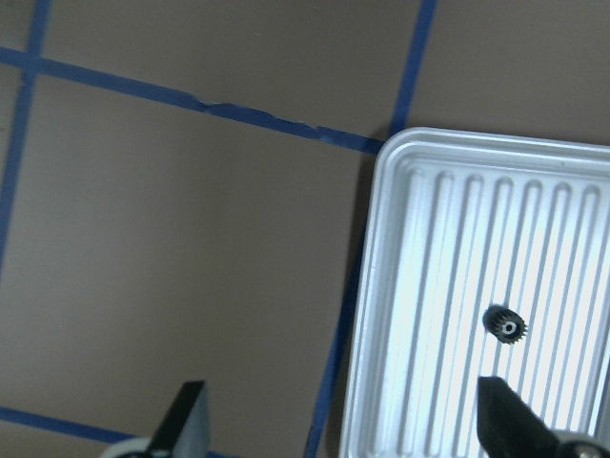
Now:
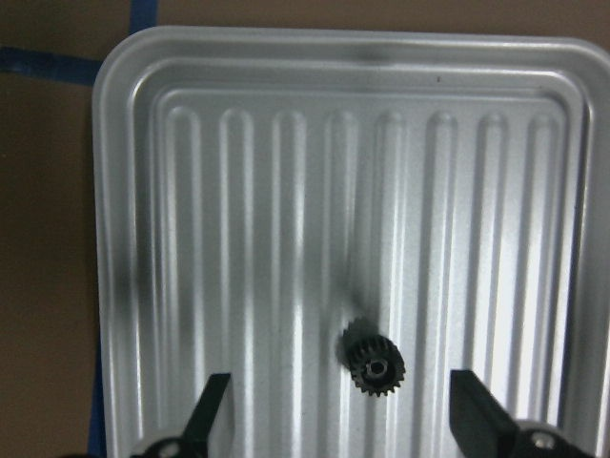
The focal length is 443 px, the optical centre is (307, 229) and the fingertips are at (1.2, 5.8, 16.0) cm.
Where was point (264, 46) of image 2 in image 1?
[470, 140]
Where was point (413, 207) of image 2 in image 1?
[539, 236]
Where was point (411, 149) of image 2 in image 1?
[542, 202]
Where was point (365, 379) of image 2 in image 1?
[503, 333]
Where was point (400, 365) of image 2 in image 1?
[523, 327]
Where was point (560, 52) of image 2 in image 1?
out of view
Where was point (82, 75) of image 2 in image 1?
[359, 145]
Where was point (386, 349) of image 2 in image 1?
[515, 318]
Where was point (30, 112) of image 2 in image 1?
[327, 164]
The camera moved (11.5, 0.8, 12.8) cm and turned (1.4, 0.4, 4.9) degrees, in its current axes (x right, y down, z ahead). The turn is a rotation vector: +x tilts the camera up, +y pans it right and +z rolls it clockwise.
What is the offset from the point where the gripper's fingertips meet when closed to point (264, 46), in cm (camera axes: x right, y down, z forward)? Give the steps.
Same point in image 1: (470, 140)
Lens distortion: small
With the camera's turn undone = (470, 140) rotated by (-1.4, -0.4, -4.9) degrees = (458, 138)
Parallax in x = 458 - 264 = 194 px
Pixels from centre = 458 - 307 = 151 px
Depth = (focal length * move right - pixels from centre * move ahead) / parallax = (443 * 11.5 - 151 * 12.8) / 194 = (5094.5 - 1932.8) / 194 = 3161.7 / 194 = 16.3 cm
Right of the camera = (x - centre x) * depth / focal length = (264 - 307) * 16.3 / 443 = -1.6 cm
Down from the camera = (y - centre y) * depth / focal length = (46 - 229) * 16.3 / 443 = -6.7 cm
Offset = (right, down, depth) - fingertips = (-1.6, -6.7, 16.3) - (1.2, 5.8, 16.0) = (-2.8, -12.5, 0.3) cm
Between the fingers? no
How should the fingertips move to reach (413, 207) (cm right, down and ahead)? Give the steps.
Same point in image 1: (539, 236)
Lens distortion: small
With the camera's turn undone = (539, 236) rotated by (-1.4, -0.4, -4.9) degrees = (535, 227)
Parallax in x = 535 - 413 = 122 px
Pixels from centre = 535 - 307 = 228 px
Depth = (focal length * move right - pixels from centre * move ahead) / parallax = (443 * 11.5 - 228 * 12.8) / 122 = (5094.5 - 2918.4) / 122 = 2176.1 / 122 = 17.8 cm
Right of the camera = (x - centre x) * depth / focal length = (413 - 307) * 17.8 / 443 = 4.3 cm
Down from the camera = (y - centre y) * depth / focal length = (207 - 229) * 17.8 / 443 = -0.9 cm
Offset = (right, down, depth) - fingertips = (4.3, -0.9, 17.8) - (1.2, 5.8, 16.0) = (3.1, -6.7, 1.8) cm
Between the fingers? no
